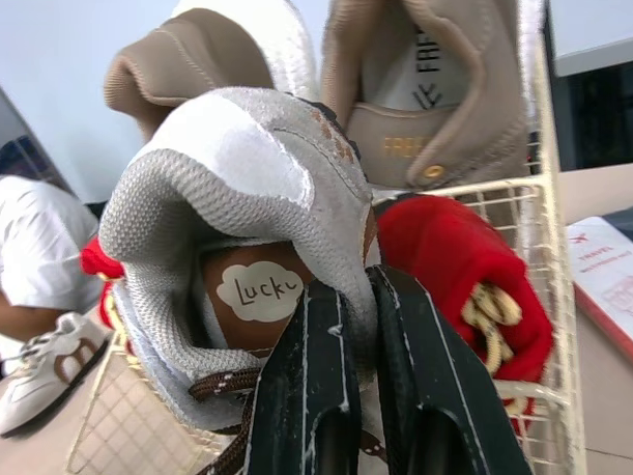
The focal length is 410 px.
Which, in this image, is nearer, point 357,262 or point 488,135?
point 357,262

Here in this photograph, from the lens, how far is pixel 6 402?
0.46 metres

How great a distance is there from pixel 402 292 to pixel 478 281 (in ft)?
0.17

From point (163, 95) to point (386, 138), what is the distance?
10.9cm

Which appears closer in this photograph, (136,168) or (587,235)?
(136,168)

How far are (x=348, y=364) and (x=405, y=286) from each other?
0.082ft

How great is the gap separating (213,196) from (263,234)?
0.01 metres

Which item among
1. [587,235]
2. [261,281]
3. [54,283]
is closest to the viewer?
[261,281]

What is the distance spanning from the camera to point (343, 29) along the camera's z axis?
158 mm

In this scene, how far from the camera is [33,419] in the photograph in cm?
47.1

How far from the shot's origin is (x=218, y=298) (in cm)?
9.7

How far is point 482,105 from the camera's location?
16.1 cm

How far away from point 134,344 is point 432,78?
0.16 metres

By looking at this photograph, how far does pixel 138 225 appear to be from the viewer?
72 millimetres

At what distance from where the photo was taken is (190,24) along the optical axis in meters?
0.21

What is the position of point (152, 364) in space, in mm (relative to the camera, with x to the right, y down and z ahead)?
(-33, 26, 82)

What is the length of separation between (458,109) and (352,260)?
11.4 cm

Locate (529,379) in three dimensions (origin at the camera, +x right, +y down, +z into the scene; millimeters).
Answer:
(73, 48, 137)

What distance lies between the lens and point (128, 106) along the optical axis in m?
0.21

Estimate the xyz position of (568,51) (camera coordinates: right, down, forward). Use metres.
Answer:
(0.352, -0.260, 0.562)

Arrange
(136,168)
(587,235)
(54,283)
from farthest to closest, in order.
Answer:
(54,283)
(587,235)
(136,168)

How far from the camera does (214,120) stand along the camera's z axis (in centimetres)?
6.9
